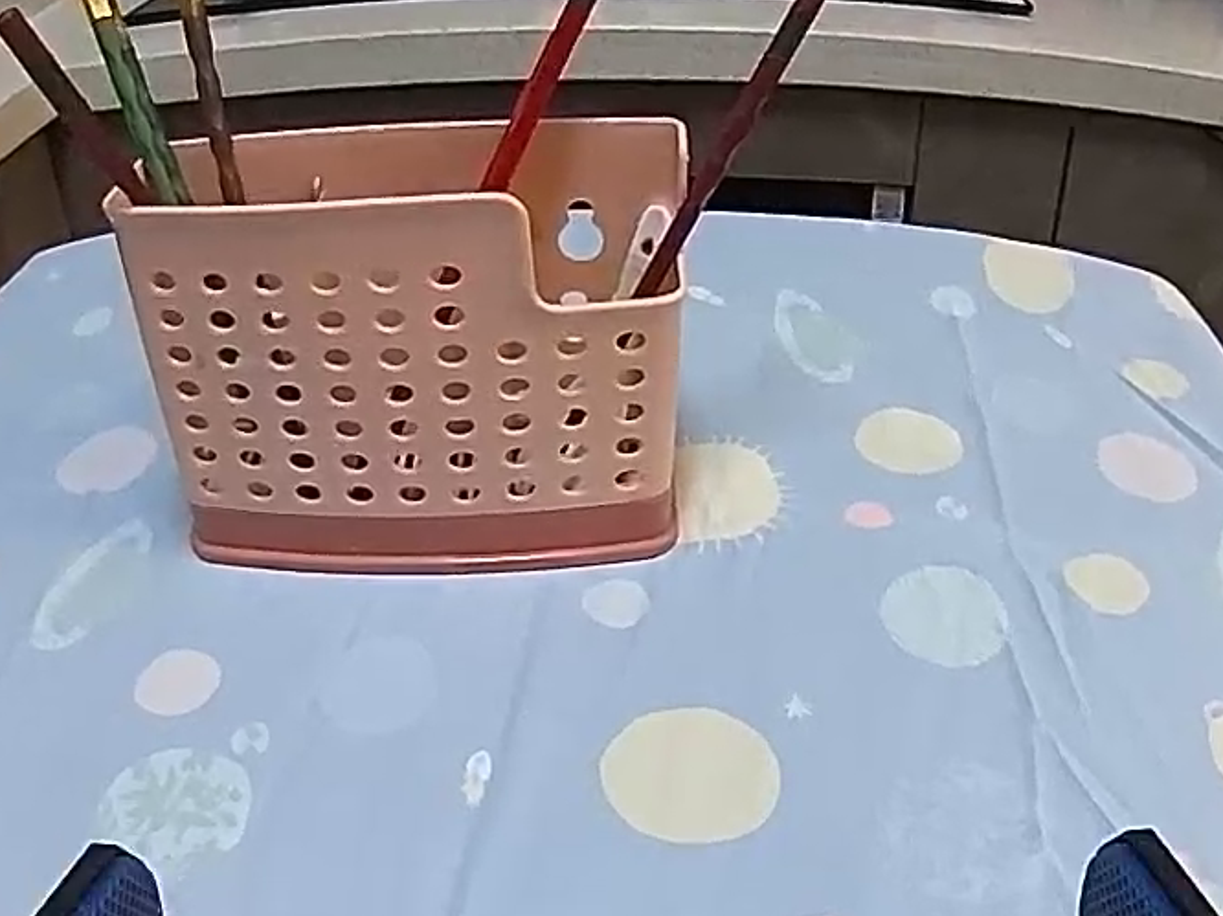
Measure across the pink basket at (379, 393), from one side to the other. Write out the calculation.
True span ≈ 15.9 cm
Opposite edges: (395, 126), (406, 570)
Span in the image = √((406 − 395)² + (570 − 126)²) = 444 px
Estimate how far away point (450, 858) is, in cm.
31.8
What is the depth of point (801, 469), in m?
0.456
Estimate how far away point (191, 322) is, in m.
0.349
